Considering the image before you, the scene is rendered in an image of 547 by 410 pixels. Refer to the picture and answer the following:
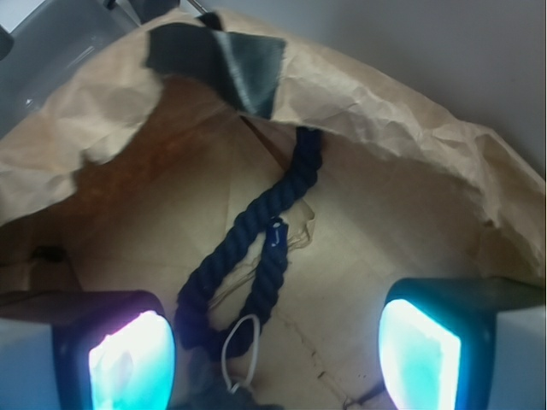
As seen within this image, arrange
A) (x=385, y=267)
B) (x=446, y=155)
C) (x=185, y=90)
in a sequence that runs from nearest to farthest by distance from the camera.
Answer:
(x=446, y=155) → (x=185, y=90) → (x=385, y=267)

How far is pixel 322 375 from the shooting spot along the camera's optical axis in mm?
170

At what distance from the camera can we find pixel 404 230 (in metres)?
0.170

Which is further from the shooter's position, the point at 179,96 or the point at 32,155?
the point at 179,96

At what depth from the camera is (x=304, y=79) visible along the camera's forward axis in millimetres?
81

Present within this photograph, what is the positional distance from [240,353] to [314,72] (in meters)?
0.151

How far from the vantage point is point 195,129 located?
18.8 centimetres

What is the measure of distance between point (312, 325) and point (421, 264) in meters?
0.078

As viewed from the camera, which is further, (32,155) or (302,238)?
(302,238)

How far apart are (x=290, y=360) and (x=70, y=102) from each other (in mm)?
175

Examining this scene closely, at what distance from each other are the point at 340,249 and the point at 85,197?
166 millimetres

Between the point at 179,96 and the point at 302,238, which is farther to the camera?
the point at 302,238

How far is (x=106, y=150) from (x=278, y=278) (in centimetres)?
11.5

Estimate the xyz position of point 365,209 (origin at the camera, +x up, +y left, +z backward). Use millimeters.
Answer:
(-1, -66, -177)

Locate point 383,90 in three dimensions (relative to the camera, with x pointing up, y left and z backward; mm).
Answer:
(35, -37, -83)

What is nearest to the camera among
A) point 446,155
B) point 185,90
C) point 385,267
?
point 446,155

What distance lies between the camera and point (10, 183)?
0.083 meters

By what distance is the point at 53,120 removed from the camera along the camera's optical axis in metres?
0.084

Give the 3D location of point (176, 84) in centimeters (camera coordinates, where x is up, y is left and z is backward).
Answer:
(6.1, 4.1, -13.6)

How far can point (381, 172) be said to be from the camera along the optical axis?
0.157 m

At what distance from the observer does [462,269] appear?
0.157 metres

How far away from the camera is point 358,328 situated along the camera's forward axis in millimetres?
173

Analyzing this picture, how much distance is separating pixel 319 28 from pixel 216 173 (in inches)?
5.44
